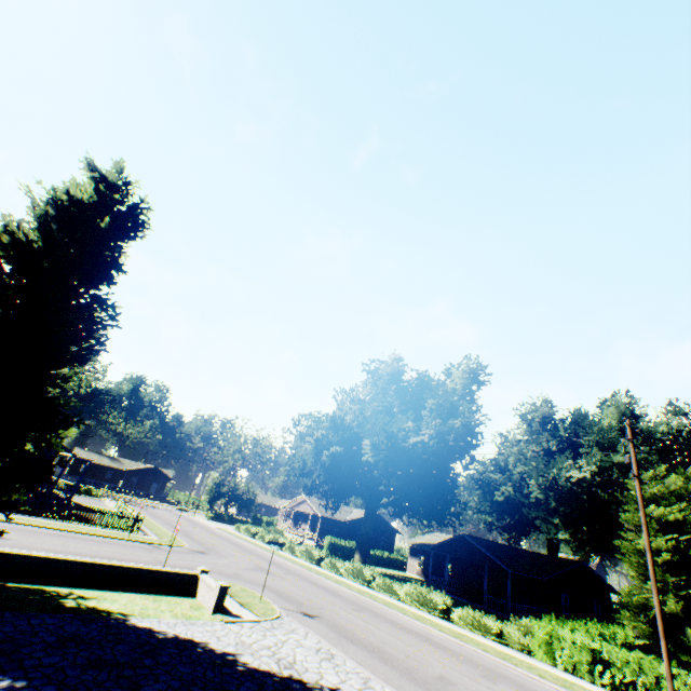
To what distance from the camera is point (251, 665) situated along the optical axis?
9859 mm

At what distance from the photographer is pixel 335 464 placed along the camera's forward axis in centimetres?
3497

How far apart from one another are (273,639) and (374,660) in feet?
12.2

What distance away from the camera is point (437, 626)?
19.6 m

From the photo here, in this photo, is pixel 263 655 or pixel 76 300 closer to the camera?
pixel 263 655

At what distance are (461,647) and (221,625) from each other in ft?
40.1

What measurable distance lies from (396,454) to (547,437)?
32.7 m

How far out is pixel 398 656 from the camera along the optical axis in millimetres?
13422

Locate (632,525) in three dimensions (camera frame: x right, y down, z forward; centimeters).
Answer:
(2108, 1322, 2541)

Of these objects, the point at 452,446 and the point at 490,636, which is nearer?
the point at 490,636

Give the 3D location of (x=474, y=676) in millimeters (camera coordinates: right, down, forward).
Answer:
(4980, 12773, 13336)

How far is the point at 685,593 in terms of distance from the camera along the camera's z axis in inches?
896

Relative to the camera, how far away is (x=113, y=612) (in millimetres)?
11227

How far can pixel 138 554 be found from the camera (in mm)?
20250

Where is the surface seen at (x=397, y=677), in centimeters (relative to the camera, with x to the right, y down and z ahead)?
(173, 1099, 1144)

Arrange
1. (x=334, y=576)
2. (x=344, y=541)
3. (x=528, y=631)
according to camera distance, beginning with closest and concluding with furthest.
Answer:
(x=528, y=631) → (x=334, y=576) → (x=344, y=541)

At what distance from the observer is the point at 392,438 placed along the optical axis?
31875 mm

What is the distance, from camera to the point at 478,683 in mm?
12648

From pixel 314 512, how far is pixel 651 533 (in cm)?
3794

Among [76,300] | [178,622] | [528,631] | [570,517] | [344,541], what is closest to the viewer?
[178,622]

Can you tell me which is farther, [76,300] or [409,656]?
[409,656]

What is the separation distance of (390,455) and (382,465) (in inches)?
243

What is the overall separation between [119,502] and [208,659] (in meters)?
36.5
